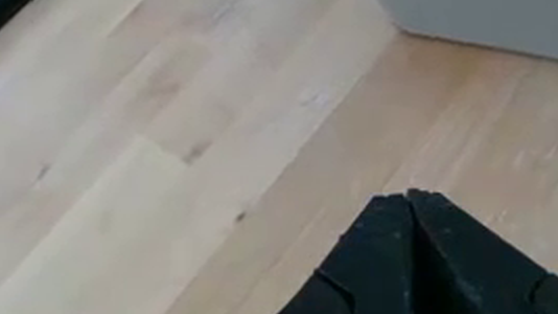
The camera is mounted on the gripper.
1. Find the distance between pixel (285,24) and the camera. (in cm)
34.8 cm
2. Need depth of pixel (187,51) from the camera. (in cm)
37.4 cm
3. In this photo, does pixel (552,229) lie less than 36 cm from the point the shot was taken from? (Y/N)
Y
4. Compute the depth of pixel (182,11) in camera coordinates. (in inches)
15.7 in
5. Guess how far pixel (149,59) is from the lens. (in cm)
38.7 cm
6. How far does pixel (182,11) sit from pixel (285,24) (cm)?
8.1 cm
